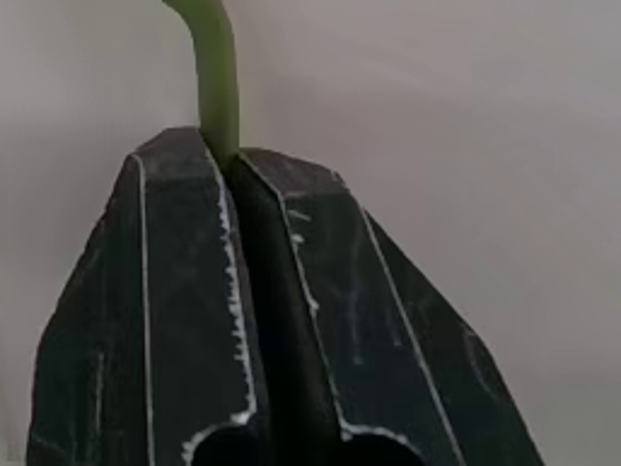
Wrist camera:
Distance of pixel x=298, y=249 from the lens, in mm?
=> 73 mm
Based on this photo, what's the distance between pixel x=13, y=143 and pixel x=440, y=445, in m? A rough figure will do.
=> 0.06 m
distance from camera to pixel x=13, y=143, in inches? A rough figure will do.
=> 4 in
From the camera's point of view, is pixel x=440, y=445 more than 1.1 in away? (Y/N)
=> Y
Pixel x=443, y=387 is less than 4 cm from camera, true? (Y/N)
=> N
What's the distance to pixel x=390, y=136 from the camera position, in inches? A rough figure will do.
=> 4 in
